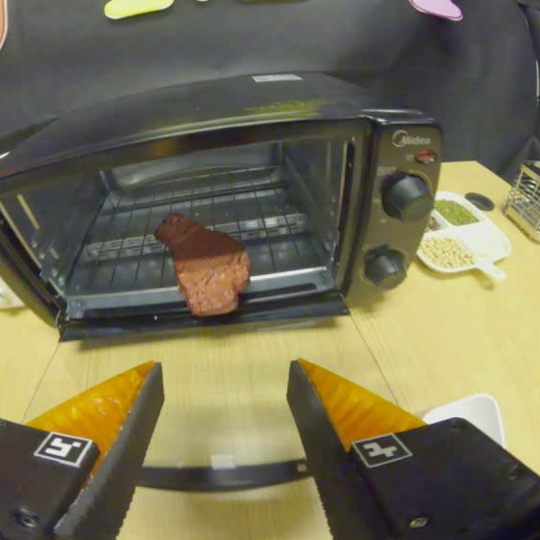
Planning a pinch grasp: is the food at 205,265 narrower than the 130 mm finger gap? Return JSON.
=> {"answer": true}
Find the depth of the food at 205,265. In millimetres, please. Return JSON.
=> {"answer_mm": 241}
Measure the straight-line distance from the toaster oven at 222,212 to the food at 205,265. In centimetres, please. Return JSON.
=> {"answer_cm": 12.9}
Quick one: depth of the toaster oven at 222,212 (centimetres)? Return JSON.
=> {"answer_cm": 35.4}
